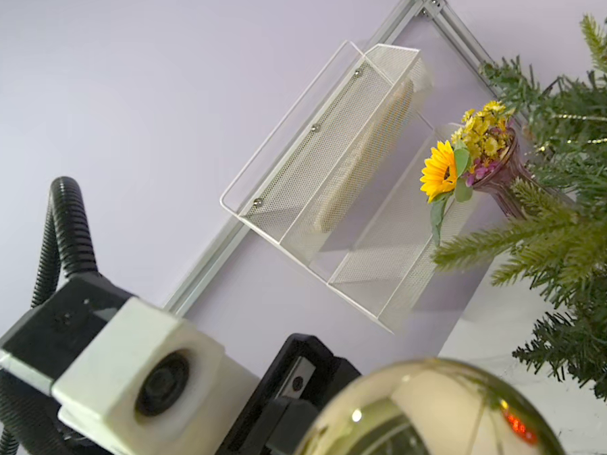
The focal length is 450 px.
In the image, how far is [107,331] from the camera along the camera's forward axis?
15.4cm

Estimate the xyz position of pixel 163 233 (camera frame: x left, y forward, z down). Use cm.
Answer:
(18.3, 71.3, 0.9)

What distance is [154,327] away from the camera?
152 mm

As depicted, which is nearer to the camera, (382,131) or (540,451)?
(540,451)

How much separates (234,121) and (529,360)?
1.883 ft

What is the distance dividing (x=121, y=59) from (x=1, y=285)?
30.3 cm

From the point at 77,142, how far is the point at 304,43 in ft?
1.10

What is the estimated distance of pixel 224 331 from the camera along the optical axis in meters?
0.73

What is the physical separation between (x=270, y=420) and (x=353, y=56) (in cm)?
66.4

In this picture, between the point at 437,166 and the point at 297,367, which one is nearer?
the point at 297,367

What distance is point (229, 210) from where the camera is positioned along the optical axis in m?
0.70

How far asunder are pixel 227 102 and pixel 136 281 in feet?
0.88

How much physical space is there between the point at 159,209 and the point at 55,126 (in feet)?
0.49

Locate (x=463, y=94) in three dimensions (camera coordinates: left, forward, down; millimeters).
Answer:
(-305, 822, -237)

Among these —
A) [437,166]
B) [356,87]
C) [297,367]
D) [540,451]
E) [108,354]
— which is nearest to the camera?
[540,451]

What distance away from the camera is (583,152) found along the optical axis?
162 millimetres

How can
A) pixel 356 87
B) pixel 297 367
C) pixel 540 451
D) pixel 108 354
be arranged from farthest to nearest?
pixel 356 87 > pixel 297 367 > pixel 108 354 > pixel 540 451

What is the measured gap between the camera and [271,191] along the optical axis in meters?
0.72

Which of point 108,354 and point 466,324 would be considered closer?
point 108,354

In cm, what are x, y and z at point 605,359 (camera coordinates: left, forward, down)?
(-16.7, 22.0, 7.0)

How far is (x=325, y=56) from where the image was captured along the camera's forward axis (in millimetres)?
757

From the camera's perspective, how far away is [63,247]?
8.18 inches

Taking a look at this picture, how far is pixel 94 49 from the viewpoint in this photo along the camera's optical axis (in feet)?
2.26
